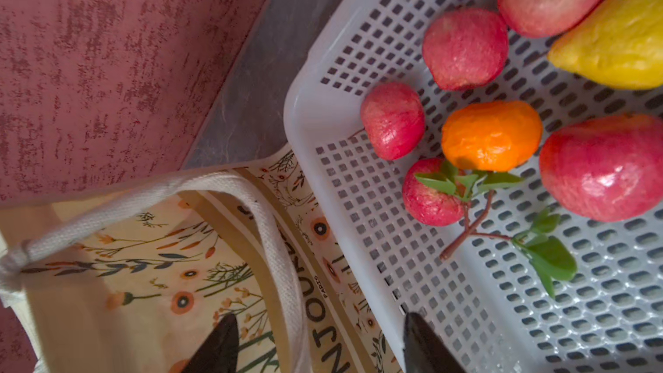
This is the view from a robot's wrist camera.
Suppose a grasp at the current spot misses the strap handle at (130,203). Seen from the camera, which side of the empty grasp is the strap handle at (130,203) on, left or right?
left
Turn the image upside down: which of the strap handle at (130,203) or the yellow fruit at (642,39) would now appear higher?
the strap handle
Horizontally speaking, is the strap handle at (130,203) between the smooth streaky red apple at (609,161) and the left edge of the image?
yes
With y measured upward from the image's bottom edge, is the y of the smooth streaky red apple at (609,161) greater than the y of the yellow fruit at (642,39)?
no
